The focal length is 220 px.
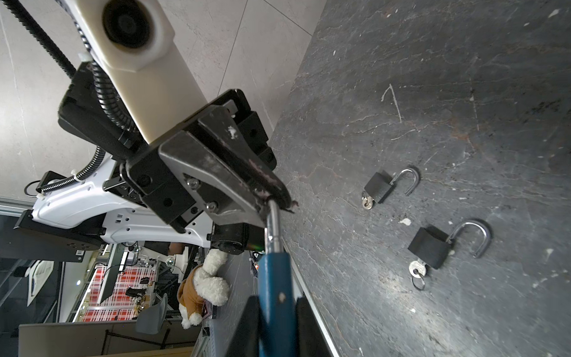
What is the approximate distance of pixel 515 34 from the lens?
0.22 metres

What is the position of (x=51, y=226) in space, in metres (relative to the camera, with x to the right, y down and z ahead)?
(-0.367, 0.070, 0.321)

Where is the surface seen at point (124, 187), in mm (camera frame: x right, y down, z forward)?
(-199, 11, 257)

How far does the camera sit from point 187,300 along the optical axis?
2.277 ft

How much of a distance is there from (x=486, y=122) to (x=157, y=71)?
0.29 m

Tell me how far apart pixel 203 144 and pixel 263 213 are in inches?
2.21

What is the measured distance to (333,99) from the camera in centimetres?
44.9

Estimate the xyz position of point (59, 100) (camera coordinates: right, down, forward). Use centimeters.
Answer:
(-56.6, -18.3, 52.1)

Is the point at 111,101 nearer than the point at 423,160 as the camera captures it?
Yes

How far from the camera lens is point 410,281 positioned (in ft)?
0.81

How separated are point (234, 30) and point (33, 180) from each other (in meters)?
0.68

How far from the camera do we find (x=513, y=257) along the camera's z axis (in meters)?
0.19

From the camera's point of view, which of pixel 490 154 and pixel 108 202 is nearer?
pixel 490 154

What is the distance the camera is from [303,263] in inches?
15.93

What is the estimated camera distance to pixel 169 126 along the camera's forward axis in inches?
5.60

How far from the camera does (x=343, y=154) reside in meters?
0.39

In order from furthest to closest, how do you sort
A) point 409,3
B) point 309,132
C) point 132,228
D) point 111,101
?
1. point 309,132
2. point 132,228
3. point 409,3
4. point 111,101

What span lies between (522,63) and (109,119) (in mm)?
372

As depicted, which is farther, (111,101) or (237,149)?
(111,101)

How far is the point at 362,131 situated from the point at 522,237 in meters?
0.22

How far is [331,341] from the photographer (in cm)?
31.3

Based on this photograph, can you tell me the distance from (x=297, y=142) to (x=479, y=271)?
1.311 ft

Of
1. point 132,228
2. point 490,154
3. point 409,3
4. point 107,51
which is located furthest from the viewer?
point 132,228
